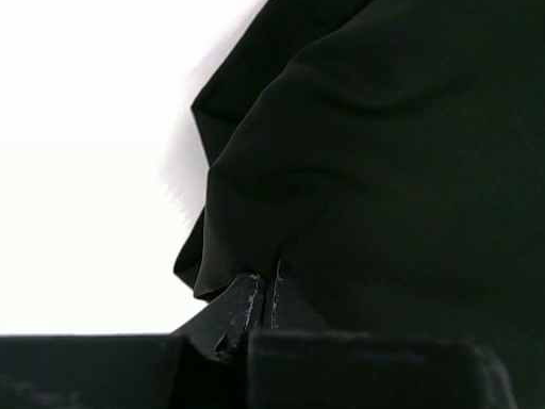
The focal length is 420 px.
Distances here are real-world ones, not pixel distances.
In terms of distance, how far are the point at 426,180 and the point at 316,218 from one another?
57 mm

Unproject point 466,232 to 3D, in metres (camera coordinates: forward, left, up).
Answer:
(0.200, -0.095, -0.014)

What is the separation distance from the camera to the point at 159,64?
20.9 cm

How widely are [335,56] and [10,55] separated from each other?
0.151 metres

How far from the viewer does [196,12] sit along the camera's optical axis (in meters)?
0.208

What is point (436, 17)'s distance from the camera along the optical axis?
6.94 inches

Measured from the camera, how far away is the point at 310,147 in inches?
6.79

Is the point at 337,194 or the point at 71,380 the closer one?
the point at 71,380

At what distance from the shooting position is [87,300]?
21.9 cm

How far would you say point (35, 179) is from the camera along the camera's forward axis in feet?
0.683

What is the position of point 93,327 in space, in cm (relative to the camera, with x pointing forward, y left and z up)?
(22.1, 9.5, -6.5)

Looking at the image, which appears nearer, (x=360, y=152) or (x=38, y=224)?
(x=360, y=152)

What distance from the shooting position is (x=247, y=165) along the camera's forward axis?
159 mm

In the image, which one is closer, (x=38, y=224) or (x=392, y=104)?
(x=392, y=104)

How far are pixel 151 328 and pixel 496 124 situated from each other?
0.667 feet

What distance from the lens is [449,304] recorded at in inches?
7.91

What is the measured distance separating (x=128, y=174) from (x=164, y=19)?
0.253 feet
